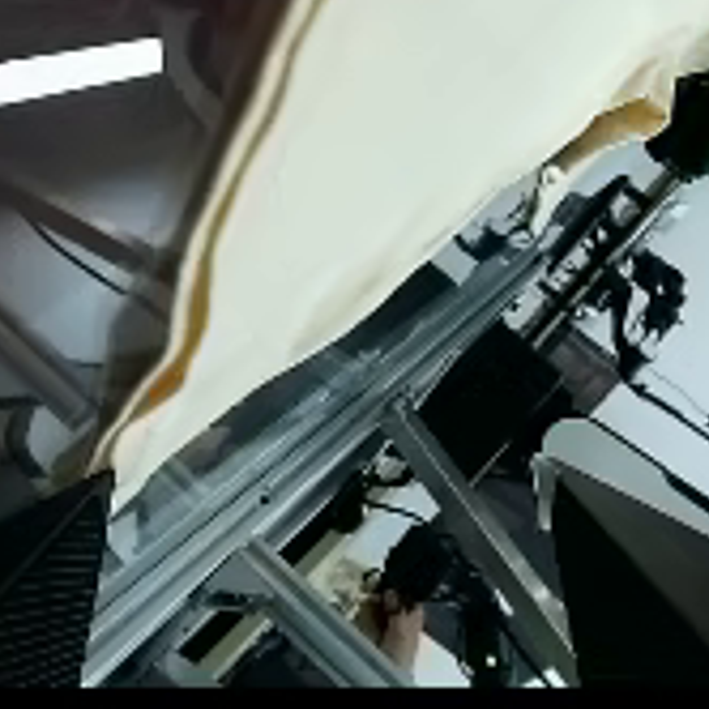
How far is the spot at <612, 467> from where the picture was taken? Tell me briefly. The range from the camera to the spot at <612, 467> is 30.6 in.
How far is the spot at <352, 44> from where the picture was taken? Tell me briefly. The range from the camera to the spot at <352, 44> is 8.4 in.
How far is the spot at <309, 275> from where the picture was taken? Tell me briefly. The range from the camera to the spot at <309, 275> is 12.0 in.
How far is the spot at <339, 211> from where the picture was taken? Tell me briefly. The range from the camera to the spot at <339, 211> is 11.2 in.
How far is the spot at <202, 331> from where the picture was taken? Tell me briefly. The range from the camera to the spot at <202, 331> is 10.6 in.
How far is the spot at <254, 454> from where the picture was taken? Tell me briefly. The range from the camera to the spot at <254, 454> is 20.4 in.
